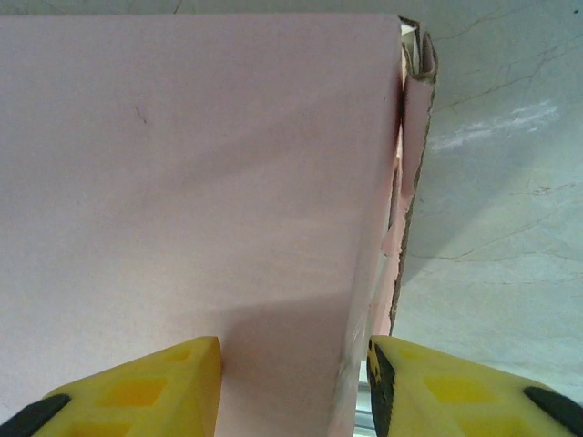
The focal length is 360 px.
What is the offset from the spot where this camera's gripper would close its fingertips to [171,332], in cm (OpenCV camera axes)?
(-3.4, -0.3, 0.8)

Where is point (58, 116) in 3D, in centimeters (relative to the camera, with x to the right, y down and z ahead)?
(-7.0, -3.1, 10.8)

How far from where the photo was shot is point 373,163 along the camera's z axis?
3.10 inches

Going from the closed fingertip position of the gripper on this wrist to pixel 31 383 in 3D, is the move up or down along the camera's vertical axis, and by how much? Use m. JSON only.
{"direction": "down", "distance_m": 0.023}

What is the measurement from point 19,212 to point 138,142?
5.7 cm

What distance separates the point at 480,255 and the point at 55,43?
0.169 m

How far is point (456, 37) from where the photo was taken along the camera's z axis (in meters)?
0.098

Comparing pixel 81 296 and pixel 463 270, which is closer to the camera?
pixel 81 296

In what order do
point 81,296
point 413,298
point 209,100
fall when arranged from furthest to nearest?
point 413,298, point 81,296, point 209,100

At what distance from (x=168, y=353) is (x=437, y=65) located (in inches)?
4.11

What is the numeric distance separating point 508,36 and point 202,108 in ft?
0.269

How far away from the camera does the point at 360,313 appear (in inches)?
3.43

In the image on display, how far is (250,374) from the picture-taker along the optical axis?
0.094 meters

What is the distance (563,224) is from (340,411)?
0.324 ft

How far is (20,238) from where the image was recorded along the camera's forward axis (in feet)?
0.394

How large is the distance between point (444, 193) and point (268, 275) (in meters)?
0.079

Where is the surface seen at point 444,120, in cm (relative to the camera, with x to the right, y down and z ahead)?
(5.0, -3.2, 11.4)

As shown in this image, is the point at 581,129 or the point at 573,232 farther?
the point at 573,232

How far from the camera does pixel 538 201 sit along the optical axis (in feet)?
0.392

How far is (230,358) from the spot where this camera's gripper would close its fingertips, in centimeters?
1.7

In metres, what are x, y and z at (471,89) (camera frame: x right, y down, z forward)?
(0.054, -0.038, 0.105)

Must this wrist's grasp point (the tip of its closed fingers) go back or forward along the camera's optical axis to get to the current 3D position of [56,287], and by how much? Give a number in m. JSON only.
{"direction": "forward", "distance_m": 0.023}

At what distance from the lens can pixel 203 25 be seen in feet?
0.296

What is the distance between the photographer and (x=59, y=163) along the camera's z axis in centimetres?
10.9

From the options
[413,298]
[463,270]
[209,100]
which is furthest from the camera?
[413,298]

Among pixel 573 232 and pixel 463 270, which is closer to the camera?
pixel 573 232

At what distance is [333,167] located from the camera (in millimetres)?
81
